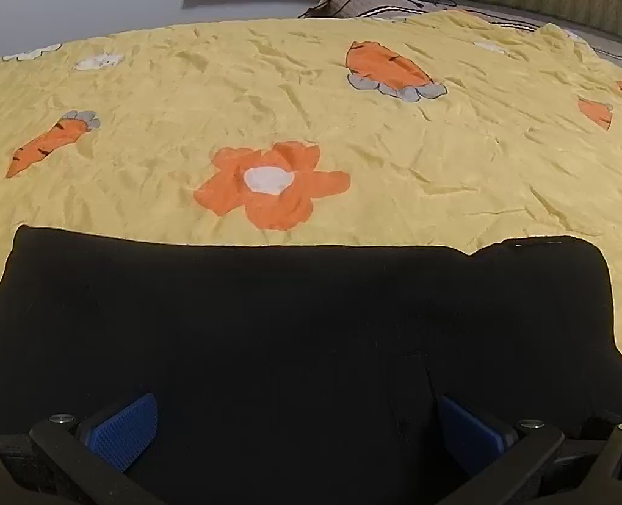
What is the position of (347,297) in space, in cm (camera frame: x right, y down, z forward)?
(1.4, 1.7, 17.6)

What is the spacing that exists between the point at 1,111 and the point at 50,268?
332 millimetres

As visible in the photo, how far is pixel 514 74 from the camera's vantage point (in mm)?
519

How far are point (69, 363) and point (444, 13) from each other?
0.871 metres

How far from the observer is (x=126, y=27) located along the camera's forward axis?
114.1 centimetres

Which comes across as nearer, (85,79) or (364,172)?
(364,172)

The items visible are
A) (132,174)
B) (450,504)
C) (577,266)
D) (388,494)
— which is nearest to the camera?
(450,504)

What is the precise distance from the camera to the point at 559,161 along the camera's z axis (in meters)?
0.339

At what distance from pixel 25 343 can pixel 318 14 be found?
44.86 inches

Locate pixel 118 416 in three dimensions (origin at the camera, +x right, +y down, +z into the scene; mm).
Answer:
(-50, 42, 105)

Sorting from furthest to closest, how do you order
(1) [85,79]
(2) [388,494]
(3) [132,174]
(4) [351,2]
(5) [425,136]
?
(4) [351,2] > (1) [85,79] > (5) [425,136] > (3) [132,174] > (2) [388,494]

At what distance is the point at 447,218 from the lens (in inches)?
10.46

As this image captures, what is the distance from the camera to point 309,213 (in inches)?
10.15

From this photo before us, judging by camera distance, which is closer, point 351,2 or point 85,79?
point 85,79

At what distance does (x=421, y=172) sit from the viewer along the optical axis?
30.2 cm

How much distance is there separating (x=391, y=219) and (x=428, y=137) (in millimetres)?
120

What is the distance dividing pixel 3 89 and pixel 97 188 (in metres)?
0.336

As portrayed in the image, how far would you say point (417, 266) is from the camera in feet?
0.606

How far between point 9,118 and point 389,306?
0.419m

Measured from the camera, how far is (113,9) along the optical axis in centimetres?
109.5

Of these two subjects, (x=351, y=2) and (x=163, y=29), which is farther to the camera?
(x=351, y=2)

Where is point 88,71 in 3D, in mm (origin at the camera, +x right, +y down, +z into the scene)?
(-263, -222, 469)

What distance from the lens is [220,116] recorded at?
13.90 inches
